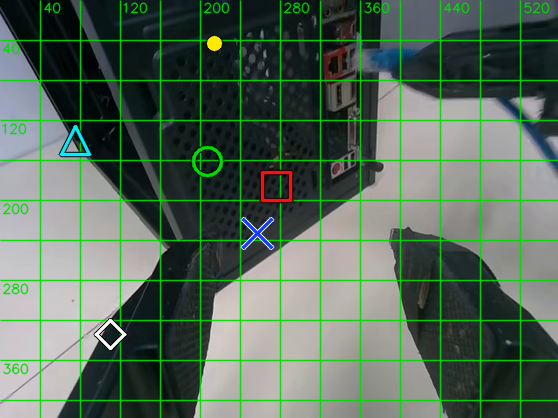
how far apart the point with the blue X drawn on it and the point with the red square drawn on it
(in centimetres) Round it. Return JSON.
{"value_cm": 4}

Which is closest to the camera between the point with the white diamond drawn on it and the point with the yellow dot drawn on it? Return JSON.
{"value": "point with the white diamond drawn on it"}

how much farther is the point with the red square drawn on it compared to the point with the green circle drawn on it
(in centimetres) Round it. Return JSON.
{"value_cm": 5}

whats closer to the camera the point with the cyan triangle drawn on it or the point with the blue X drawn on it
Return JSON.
{"value": "point with the blue X drawn on it"}

